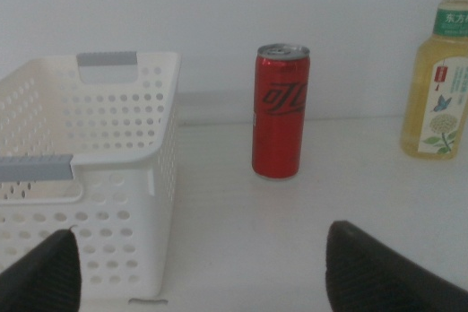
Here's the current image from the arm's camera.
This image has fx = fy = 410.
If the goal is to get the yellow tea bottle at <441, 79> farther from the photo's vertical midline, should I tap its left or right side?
left

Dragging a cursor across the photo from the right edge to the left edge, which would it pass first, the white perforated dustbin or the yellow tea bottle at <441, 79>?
the yellow tea bottle

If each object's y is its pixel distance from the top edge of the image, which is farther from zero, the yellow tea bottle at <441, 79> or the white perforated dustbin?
the white perforated dustbin

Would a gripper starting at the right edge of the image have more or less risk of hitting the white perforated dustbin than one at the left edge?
less

